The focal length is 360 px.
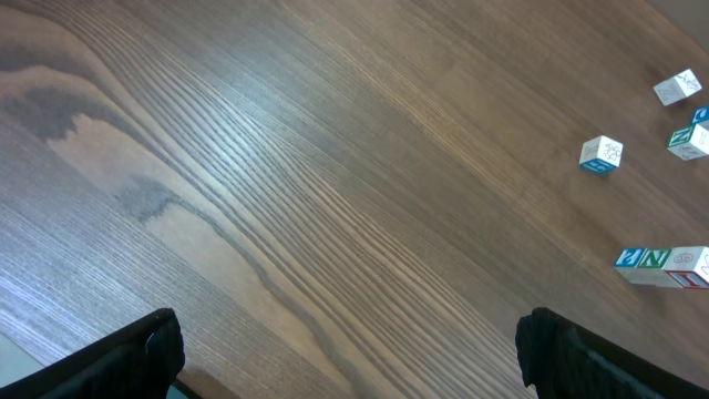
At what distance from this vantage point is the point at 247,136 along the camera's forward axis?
38.2 cm

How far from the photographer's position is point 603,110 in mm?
463

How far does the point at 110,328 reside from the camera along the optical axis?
0.330 m

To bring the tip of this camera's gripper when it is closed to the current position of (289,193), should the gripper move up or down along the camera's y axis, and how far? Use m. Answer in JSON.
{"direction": "up", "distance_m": 0.041}

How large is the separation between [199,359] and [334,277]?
5.80 inches

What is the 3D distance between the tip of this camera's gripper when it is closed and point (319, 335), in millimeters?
284

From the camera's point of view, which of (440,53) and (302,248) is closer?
(302,248)

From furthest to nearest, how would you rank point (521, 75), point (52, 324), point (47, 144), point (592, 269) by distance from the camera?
1. point (521, 75)
2. point (592, 269)
3. point (47, 144)
4. point (52, 324)

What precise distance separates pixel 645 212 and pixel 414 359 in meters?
0.345

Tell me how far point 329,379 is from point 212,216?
20.0 cm

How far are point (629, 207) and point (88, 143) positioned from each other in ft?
2.029

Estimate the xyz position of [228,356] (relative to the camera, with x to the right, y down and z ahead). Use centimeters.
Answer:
(-12.1, 14.9, 34.2)

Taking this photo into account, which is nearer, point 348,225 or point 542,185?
point 348,225

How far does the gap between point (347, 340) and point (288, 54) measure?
1.039ft

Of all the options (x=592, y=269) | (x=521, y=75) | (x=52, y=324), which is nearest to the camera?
(x=52, y=324)

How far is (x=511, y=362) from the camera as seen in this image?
385 mm

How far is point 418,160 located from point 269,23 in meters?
0.230

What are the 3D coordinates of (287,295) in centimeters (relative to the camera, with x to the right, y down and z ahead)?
(-6.8, 9.5, 36.0)

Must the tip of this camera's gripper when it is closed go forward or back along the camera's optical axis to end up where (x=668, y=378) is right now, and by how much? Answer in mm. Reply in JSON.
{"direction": "back", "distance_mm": 37}

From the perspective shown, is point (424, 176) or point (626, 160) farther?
point (626, 160)

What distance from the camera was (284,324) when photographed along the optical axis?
1.165ft

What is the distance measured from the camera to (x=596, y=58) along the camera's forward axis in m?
0.476

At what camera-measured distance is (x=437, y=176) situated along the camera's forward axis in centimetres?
40.9

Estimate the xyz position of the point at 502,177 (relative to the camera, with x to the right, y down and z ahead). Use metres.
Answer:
(0.172, -0.026, 0.422)

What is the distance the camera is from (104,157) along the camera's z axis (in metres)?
0.356

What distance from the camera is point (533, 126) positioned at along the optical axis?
441mm

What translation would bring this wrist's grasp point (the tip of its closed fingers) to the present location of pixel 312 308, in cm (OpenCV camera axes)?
(-4.2, 7.5, 26.7)
